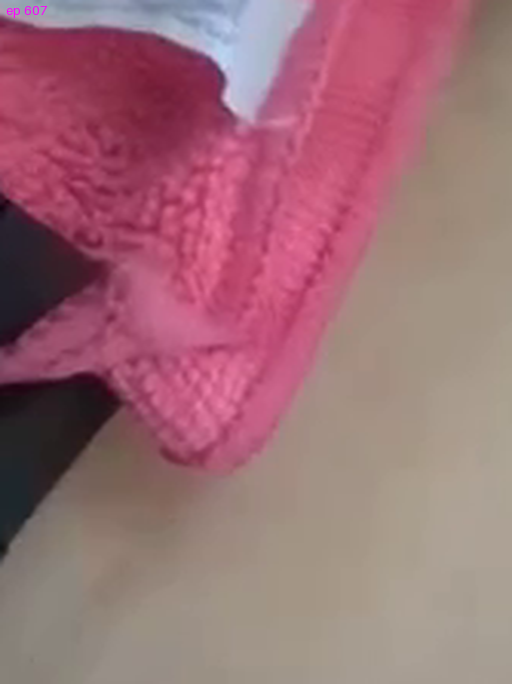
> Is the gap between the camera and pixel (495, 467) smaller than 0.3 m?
yes
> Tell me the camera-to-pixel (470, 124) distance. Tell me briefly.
0.149 m.
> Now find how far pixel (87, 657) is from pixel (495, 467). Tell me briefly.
0.056 m or so.
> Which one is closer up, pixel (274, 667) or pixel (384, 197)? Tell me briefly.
That would be pixel (274, 667).
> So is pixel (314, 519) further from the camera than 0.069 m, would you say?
yes
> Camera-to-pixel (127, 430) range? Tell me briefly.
Looks like 0.111 m.
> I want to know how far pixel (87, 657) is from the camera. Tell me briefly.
Estimated at 0.101 m.
